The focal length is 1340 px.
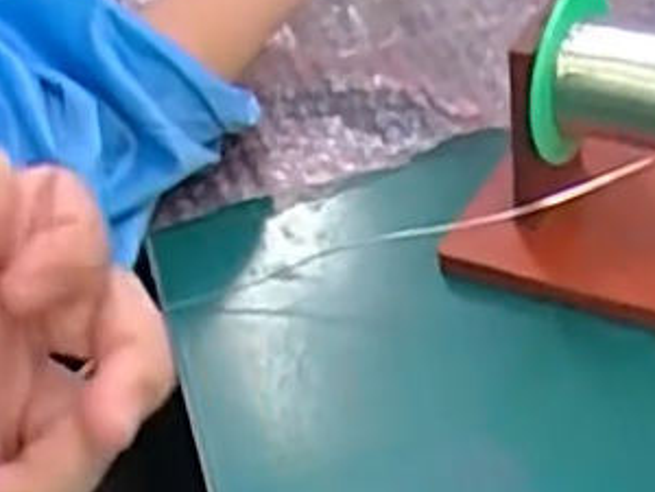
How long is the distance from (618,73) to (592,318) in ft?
0.287

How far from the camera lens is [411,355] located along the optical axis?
0.481 metres

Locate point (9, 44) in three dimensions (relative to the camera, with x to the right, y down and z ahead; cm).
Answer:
(-13.6, -8.6, 57.1)

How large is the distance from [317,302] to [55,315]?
0.220 m

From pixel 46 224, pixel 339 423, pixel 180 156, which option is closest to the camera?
pixel 46 224

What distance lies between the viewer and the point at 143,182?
0.559 meters

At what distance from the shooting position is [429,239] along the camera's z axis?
0.512m

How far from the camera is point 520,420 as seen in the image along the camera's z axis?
453mm

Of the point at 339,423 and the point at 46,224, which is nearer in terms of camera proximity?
the point at 46,224

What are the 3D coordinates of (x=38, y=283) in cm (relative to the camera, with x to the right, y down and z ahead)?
(-6.1, 0.8, 28.7)

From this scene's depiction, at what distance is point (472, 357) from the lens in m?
0.476

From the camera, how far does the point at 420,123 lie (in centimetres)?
59.7

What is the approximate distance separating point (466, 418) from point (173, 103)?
0.629 ft

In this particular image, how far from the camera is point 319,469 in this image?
451mm

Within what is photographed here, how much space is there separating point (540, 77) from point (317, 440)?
0.149 metres

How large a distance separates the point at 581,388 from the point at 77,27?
0.258 metres

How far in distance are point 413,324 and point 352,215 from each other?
0.080 metres

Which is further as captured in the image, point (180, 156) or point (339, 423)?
point (180, 156)

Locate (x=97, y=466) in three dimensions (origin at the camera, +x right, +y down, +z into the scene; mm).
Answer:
(-50, 48, 297)

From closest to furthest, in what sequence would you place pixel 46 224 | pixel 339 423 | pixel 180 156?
1. pixel 46 224
2. pixel 339 423
3. pixel 180 156

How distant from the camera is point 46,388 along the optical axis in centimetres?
30.8

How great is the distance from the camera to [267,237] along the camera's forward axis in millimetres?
554
